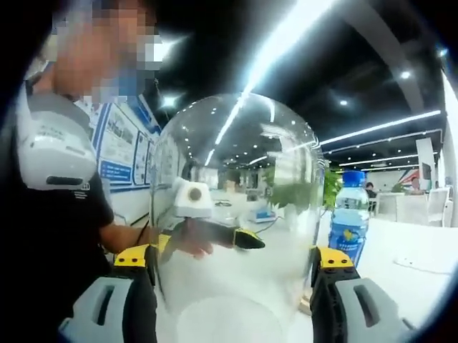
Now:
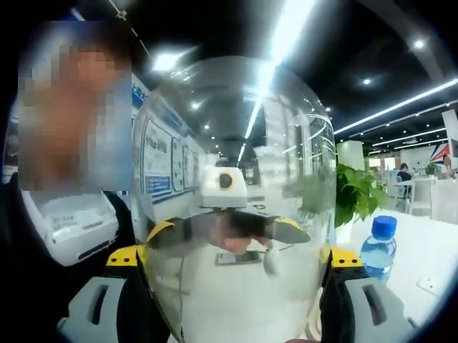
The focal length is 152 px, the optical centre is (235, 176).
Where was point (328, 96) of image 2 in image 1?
[302, 113]
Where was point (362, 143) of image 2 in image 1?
[329, 162]
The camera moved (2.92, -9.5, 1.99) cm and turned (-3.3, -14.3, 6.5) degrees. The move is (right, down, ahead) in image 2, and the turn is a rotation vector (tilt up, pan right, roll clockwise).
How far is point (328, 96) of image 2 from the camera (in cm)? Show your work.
Match in image 1: (302, 113)
Lens distortion: too large to triangulate
Estimated depth ≈ 250.3 cm
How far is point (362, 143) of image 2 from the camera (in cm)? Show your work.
Match in image 1: (329, 162)
Lens distortion: too large to triangulate
Estimated depth ≈ 455.7 cm
